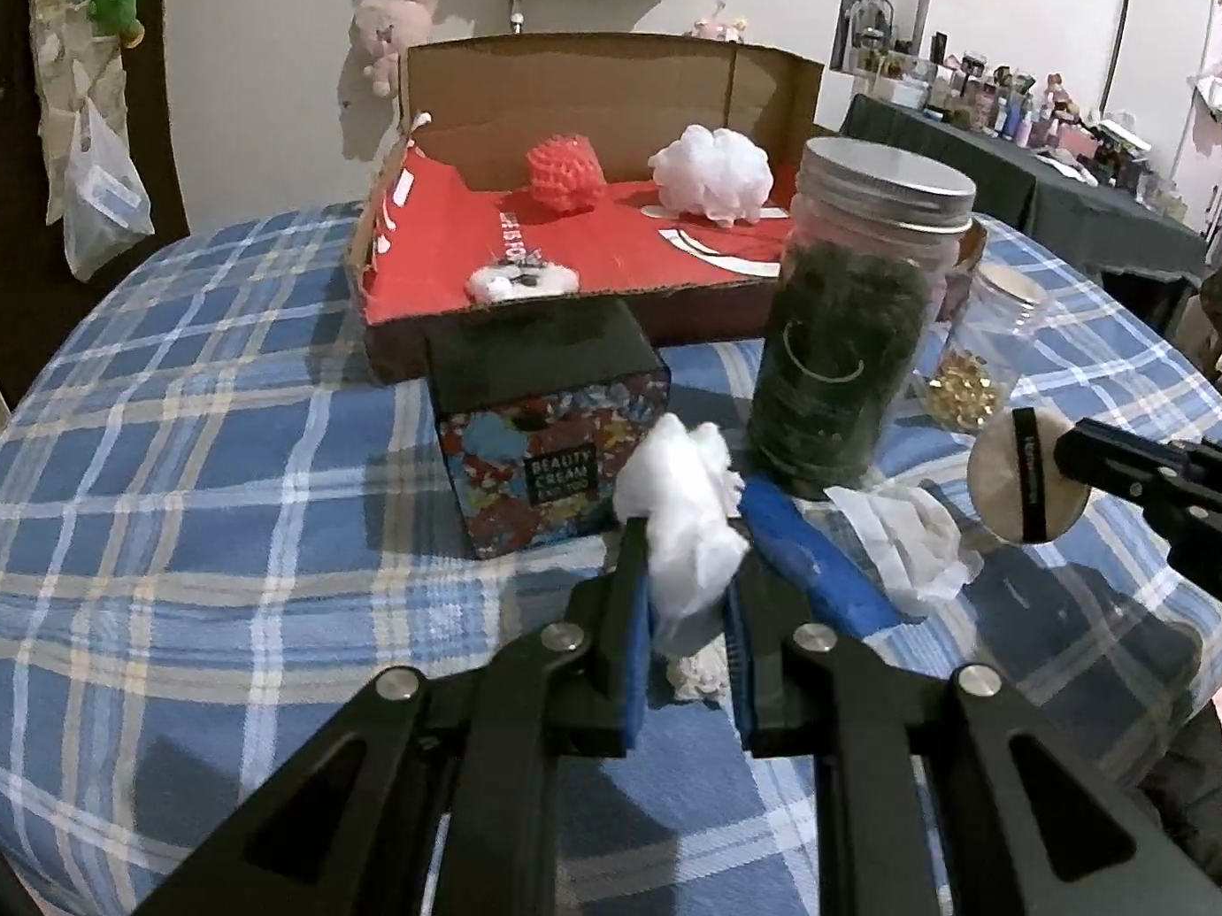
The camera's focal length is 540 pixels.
Of the small white plush located at (715, 176) and the cardboard box located at (548, 396), the one nearer the lens is the cardboard box.
The width of the cardboard box located at (548, 396) is 3 inches.
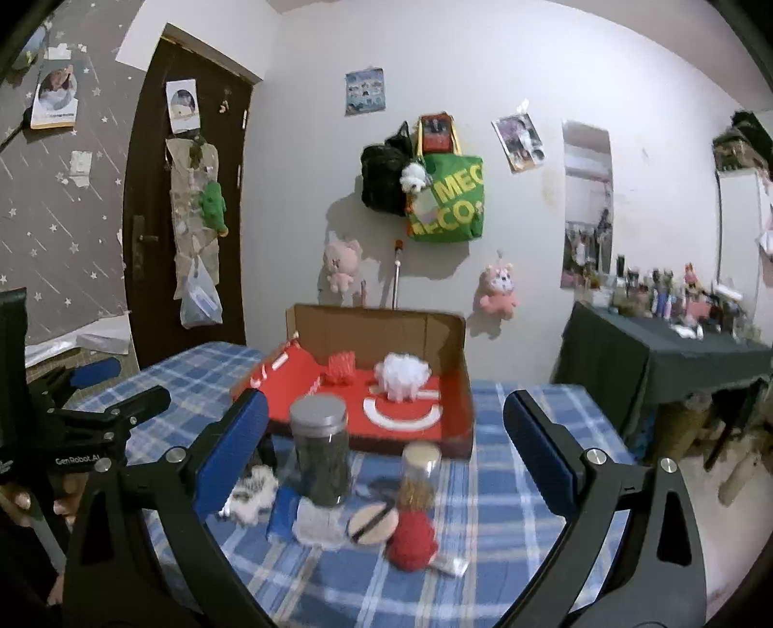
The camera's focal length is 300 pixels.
Of the red pouf located at (411, 548) and the cardboard box located at (291, 374), the one nearer the lens is the red pouf.
